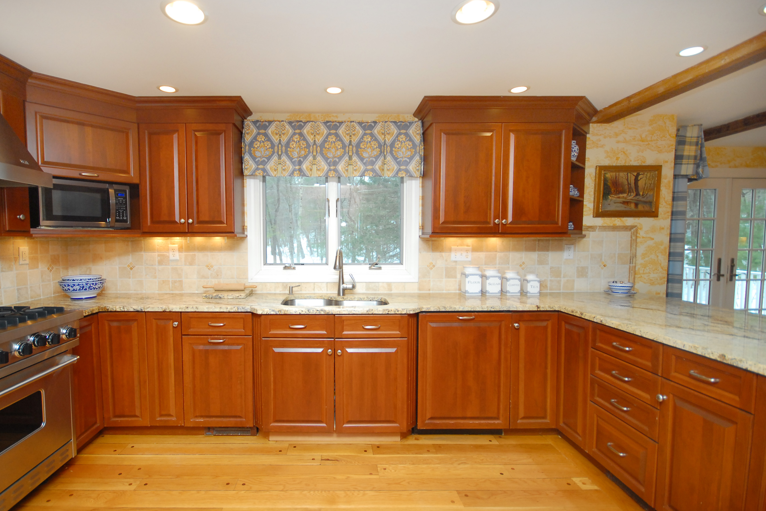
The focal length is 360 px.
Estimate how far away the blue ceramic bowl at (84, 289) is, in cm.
261.7
